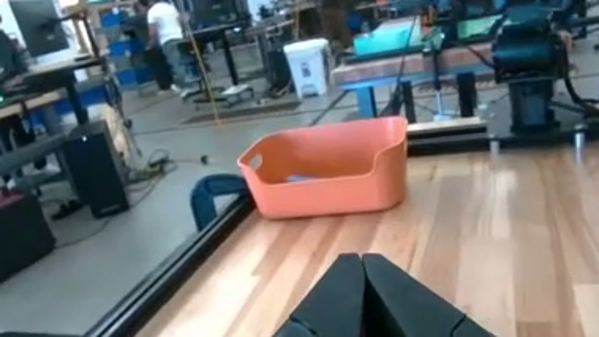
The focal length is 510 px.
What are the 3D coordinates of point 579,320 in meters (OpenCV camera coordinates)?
(0.197, 0.107, 0.348)

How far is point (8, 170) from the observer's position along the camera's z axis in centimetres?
340.9

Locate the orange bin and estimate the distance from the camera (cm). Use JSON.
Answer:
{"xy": [326, 165], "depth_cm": 71.9}

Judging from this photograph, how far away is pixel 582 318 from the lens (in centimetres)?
34.9

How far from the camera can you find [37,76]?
3915 mm

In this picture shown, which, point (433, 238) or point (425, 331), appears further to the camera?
point (433, 238)

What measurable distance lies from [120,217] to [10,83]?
135.7cm

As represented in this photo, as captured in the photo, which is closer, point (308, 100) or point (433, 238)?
point (433, 238)

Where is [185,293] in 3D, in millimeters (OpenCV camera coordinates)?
(-114, 125, 512)

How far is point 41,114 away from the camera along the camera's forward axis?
3.974m

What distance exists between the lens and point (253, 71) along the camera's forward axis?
565.3cm

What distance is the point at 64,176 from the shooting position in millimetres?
4001

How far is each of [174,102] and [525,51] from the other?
5.158 meters

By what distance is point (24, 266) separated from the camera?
298.3 cm

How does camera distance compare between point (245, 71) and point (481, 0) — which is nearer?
point (481, 0)

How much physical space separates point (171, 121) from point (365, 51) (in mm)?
3842

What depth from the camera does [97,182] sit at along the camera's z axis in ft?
11.768

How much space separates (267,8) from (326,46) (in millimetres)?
686
